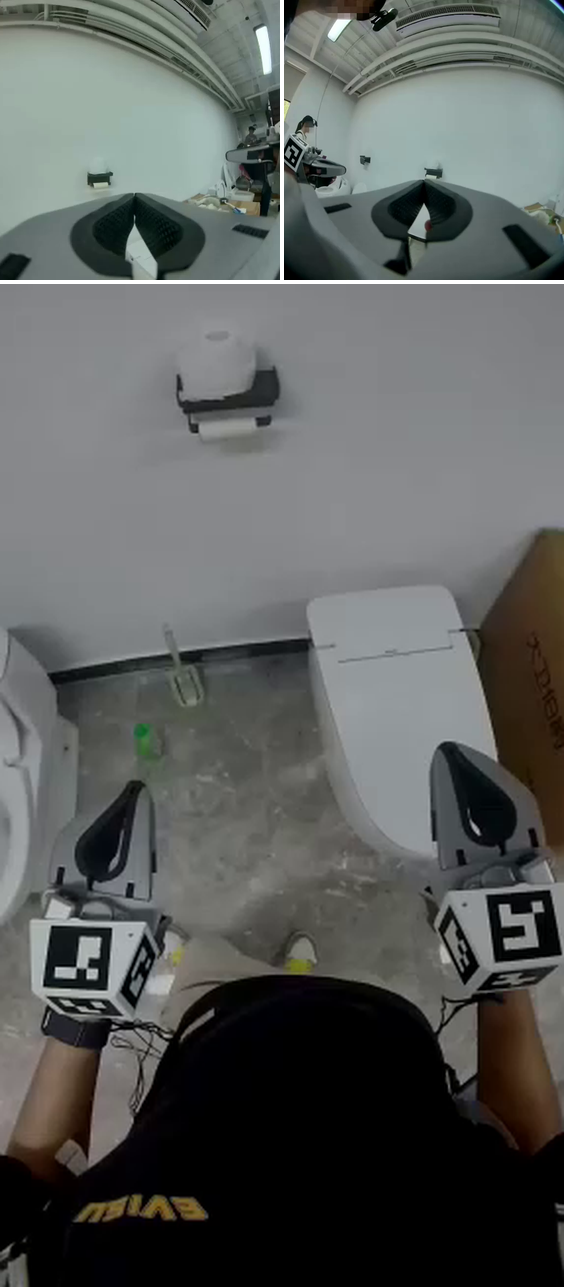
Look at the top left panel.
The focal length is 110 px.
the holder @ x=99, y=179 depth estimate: 697 millimeters
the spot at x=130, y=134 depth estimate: 951 millimeters
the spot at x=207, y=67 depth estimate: 1484 millimeters
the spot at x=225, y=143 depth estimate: 2211 millimeters
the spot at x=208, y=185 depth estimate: 1568 millimeters
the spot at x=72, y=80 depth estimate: 739 millimeters
